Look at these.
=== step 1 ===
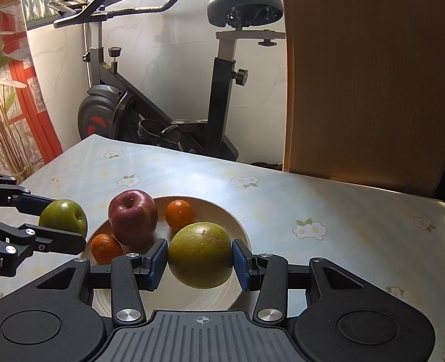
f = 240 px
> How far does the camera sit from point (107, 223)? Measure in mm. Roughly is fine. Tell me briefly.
Looking through the camera, point (107, 223) is about 284 millimeters away.
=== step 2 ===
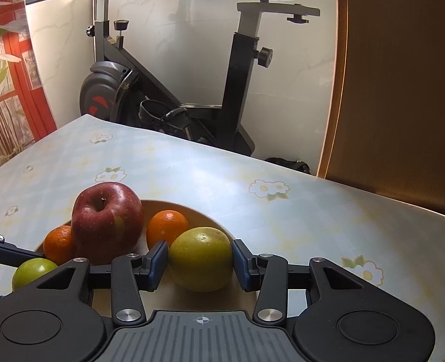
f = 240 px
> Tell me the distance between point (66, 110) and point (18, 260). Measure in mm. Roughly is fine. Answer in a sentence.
The direct distance between point (66, 110) and point (18, 260) works out to 1145 millimeters.
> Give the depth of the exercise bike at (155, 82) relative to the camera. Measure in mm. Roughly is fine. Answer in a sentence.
Along the camera's viewing axis, the exercise bike at (155, 82) is 749 millimeters out.
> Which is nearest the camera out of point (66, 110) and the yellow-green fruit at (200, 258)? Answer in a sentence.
Of point (66, 110) and the yellow-green fruit at (200, 258), the shallower in depth is the yellow-green fruit at (200, 258).
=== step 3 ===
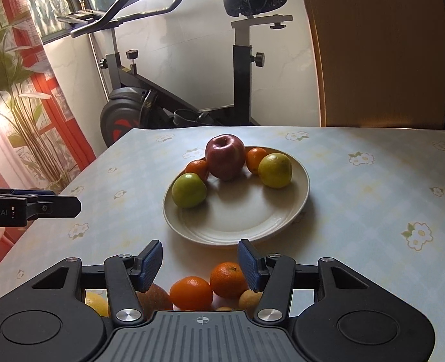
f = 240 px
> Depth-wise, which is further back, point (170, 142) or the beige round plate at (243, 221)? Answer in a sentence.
Between point (170, 142) and the beige round plate at (243, 221), the one lying at greater depth is point (170, 142).
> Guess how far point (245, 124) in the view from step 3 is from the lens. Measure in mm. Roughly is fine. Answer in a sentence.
From the look of it, point (245, 124) in the view from step 3 is 900 millimeters from the camera.
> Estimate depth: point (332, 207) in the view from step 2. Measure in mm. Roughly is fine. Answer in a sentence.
The scene depth at point (332, 207) in the view from step 2 is 238 millimeters.
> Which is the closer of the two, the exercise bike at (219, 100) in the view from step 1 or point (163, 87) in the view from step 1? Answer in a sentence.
Of the exercise bike at (219, 100) in the view from step 1 and point (163, 87) in the view from step 1, the camera is closer to the exercise bike at (219, 100) in the view from step 1.
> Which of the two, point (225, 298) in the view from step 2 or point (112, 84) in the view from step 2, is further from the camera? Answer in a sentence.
Of the two, point (225, 298) in the view from step 2 and point (112, 84) in the view from step 2, the farther is point (112, 84) in the view from step 2.
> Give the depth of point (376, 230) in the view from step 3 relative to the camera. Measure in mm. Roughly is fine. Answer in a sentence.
Point (376, 230) in the view from step 3 appears at a camera distance of 232 millimeters.
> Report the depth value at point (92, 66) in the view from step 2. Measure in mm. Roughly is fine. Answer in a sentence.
From where the picture was taken, point (92, 66) in the view from step 2 is about 796 millimeters away.
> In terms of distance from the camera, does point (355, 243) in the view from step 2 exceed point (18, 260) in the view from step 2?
yes
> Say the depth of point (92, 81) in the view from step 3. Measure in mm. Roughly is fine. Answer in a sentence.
From the lens, point (92, 81) in the view from step 3 is about 1181 millimeters away.
